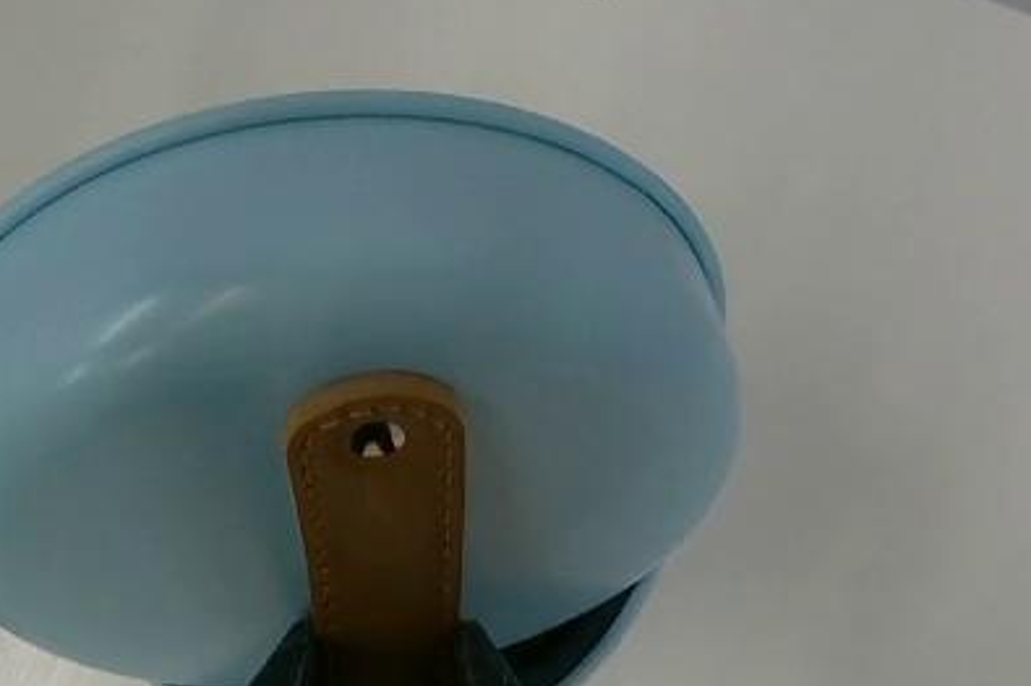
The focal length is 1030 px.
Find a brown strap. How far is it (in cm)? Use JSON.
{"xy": [374, 447], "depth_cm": 12.2}
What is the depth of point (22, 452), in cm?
12.1
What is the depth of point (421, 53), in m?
0.34
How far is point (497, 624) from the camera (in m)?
0.16
